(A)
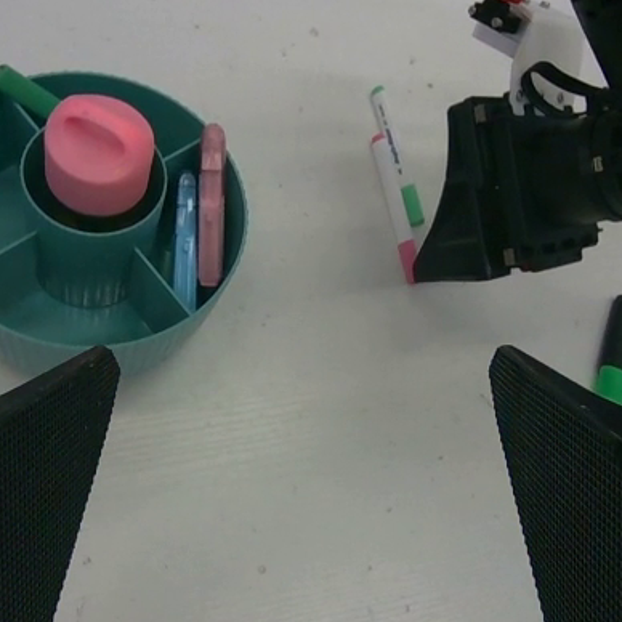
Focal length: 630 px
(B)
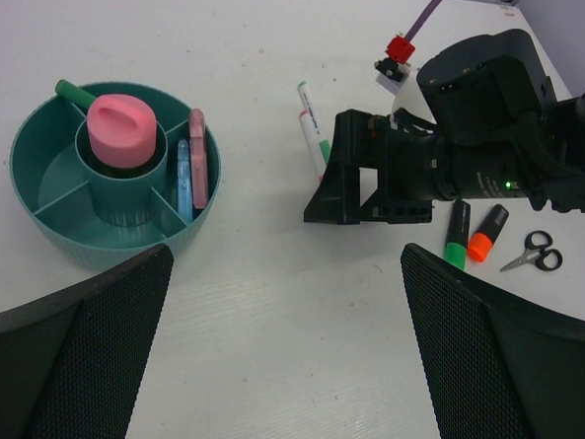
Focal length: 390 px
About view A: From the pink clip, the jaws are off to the right as seen in the photo.
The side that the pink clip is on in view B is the left.
